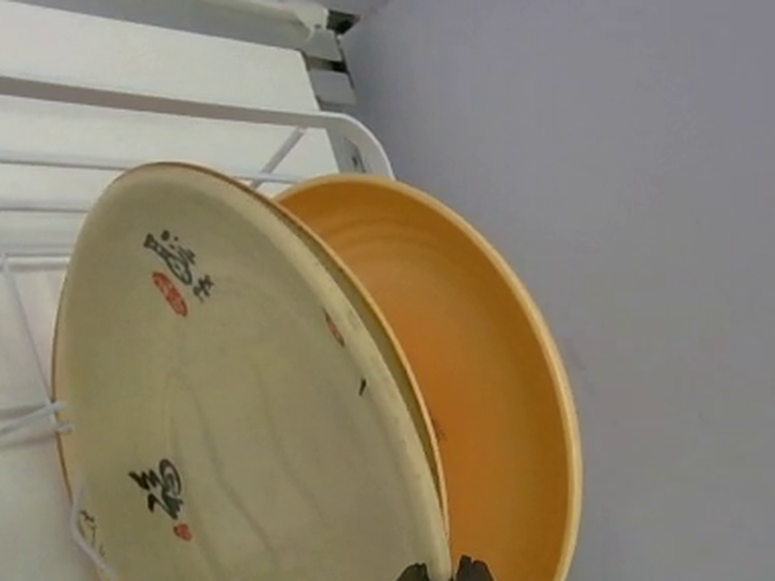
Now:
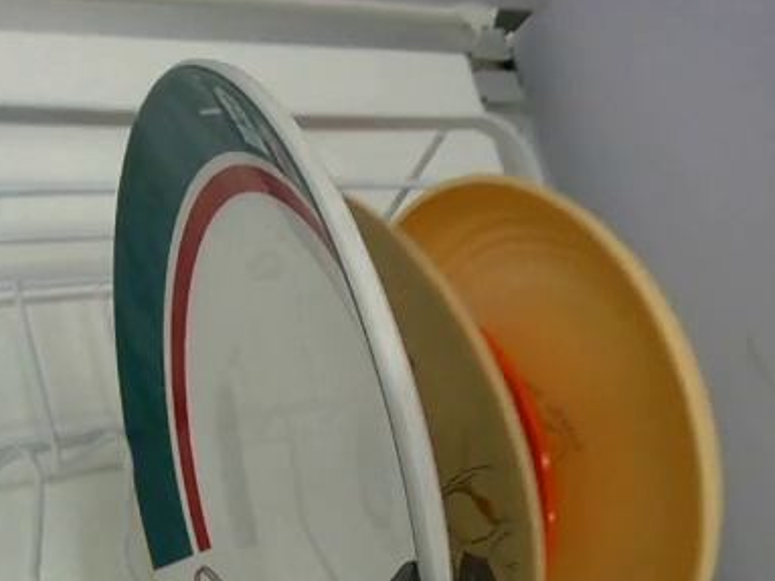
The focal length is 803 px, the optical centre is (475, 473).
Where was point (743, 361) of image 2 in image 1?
[567, 362]
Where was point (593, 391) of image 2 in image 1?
[465, 383]
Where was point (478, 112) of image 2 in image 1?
[322, 110]
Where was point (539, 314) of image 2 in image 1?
[410, 310]
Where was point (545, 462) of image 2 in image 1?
hidden
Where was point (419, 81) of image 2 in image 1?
[256, 73]
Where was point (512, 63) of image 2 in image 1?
[343, 65]
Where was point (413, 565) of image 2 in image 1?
on the gripper
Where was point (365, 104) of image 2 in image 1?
[201, 90]
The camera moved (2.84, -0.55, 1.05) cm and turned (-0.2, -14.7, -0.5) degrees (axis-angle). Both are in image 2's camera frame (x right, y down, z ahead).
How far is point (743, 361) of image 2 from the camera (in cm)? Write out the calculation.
Match in image 1: (567, 362)
Lens distortion: small
Corrected for the turn = (567, 362) rotated by (0.2, 14.7, 0.5) degrees = (788, 354)
Parallax in x = 788 - 743 = 45 px
Pixels from centre = 788 - 475 = 313 px
Depth = (focal length * move right - pixels from centre * move ahead) / parallax = (803 * 2.84 - 313 * 1.05) / 45 = (2280.52 - 328.65) / 45 = 1951.87 / 45 = 43.4 cm
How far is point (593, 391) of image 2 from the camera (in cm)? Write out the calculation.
Match in image 1: (465, 383)
Lens distortion: small
Corrected for the turn = (465, 383) rotated by (0.2, 14.7, 0.5) degrees = (676, 378)
Parallax in x = 676 - 593 = 83 px
Pixels from centre = 676 - 475 = 201 px
Depth = (focal length * move right - pixels from centre * move ahead) / parallax = (803 * 2.84 - 201 * 1.05) / 83 = (2280.52 - 211.05) / 83 = 2069.47 / 83 = 24.9 cm
